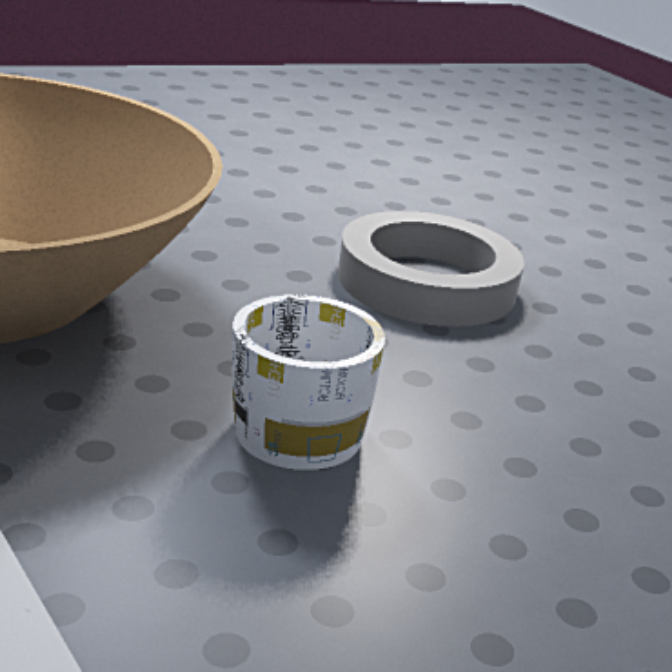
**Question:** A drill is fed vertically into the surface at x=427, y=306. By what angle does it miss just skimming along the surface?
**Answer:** 0°.

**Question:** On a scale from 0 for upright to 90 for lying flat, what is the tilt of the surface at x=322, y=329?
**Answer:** 1°.

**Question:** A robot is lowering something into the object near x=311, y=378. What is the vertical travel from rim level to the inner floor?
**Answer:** 5.0cm.

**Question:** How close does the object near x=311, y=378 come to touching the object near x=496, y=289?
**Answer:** 10.2cm.

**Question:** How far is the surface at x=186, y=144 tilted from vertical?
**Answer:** 29°.

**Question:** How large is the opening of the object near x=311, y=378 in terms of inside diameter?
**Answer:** 5.5cm.

